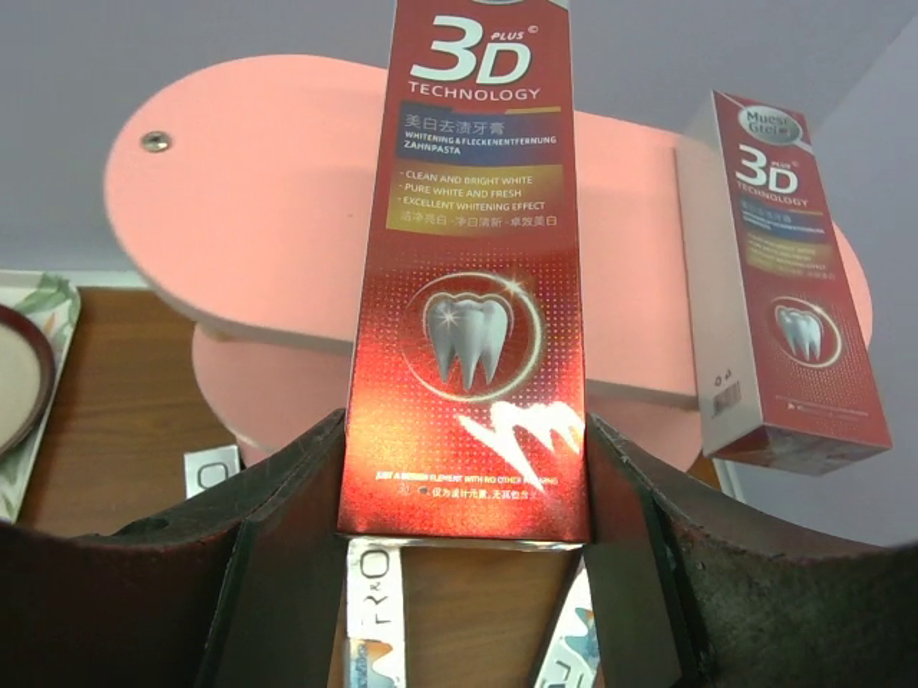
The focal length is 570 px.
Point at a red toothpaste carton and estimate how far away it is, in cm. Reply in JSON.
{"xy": [466, 409], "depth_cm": 12.8}
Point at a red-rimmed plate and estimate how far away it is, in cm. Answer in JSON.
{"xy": [26, 357], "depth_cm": 54.9}
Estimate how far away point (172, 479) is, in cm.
53.7
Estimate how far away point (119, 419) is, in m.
0.554
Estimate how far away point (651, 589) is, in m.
0.081
